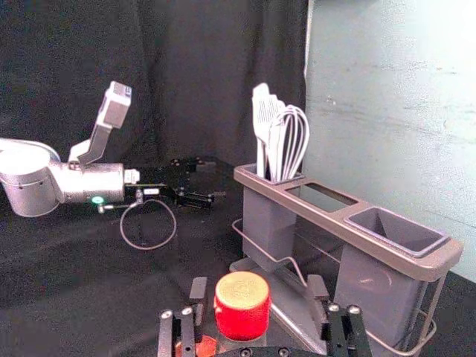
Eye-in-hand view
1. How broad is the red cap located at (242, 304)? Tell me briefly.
The red cap located at (242, 304) has a width of 0.029 m.
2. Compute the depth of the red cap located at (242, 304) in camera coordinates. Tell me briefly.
The camera is separated from the red cap located at (242, 304) by 0.146 m.
